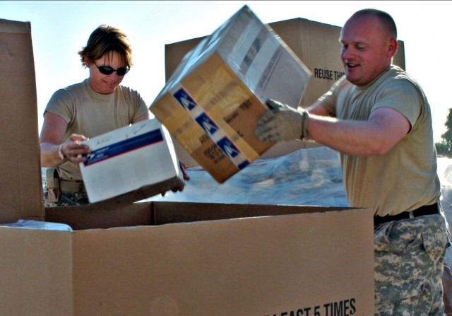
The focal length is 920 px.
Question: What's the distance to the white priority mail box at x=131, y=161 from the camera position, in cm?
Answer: Estimated at 285.4 centimeters.

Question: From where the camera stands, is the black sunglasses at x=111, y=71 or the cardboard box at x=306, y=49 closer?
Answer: The black sunglasses.

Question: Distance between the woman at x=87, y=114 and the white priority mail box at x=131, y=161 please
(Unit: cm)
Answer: My estimate is 95.2 centimeters.

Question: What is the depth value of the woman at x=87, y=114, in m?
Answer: That's 3.747 meters.

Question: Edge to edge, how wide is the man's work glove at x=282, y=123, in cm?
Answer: About 11.8 centimeters.

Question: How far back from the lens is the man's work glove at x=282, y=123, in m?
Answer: About 2.806 meters.

